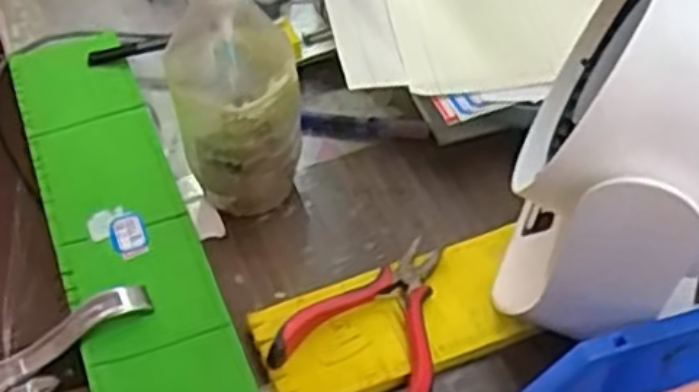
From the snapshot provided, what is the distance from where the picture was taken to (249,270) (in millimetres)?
521

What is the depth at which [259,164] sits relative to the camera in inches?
19.98

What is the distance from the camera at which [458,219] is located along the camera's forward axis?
1.763 feet

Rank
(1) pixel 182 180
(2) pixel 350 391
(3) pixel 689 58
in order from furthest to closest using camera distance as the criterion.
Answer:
1. (1) pixel 182 180
2. (2) pixel 350 391
3. (3) pixel 689 58

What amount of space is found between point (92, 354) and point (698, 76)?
0.326 meters

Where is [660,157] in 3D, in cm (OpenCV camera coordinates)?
(12.0, -1.5, 34.9)

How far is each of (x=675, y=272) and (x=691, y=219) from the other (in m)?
0.035

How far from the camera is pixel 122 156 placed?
57.1 centimetres

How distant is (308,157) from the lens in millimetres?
584

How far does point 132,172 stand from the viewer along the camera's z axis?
0.557 m

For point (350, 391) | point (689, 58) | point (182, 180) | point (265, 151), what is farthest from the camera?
point (182, 180)

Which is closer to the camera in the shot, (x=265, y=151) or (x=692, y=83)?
(x=692, y=83)

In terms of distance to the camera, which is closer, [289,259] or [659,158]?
[659,158]

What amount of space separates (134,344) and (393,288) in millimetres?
145

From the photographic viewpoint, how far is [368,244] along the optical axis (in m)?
0.529

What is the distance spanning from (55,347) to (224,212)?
0.439 ft

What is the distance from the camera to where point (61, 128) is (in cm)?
59.7

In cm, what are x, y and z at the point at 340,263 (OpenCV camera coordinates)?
(-0.6, 4.0, 52.2)

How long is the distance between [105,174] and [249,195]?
10.1 cm

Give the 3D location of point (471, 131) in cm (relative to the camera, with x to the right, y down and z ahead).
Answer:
(8.0, -4.3, 59.0)

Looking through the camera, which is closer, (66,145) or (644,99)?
(644,99)

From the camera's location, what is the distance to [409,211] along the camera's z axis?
1.807ft

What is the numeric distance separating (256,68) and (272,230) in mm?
104
